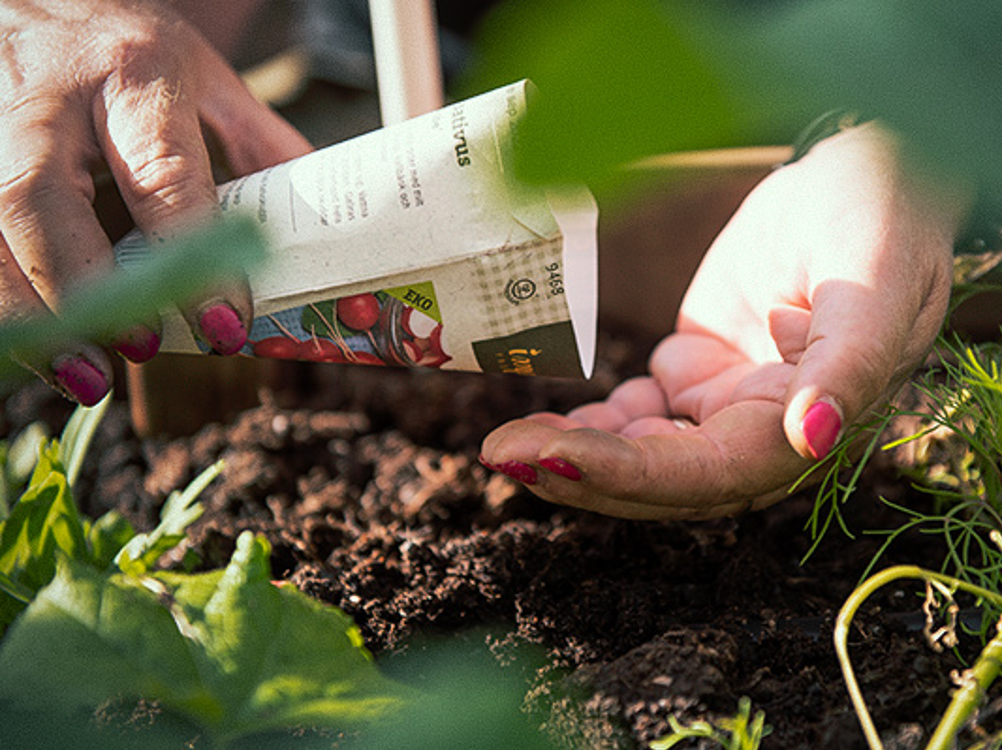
(1) how far the paper seed packet at (418,250) from the broad green leaf at (275,649)
Solution: The distance is about 0.113 m.
(2) Of the two, the paper seed packet at (418,250) and the broad green leaf at (275,649), which one is farther back?
Solution: the paper seed packet
(3) Range to the spot at pixel (407,344)?
Solution: Depth: 0.364 m.
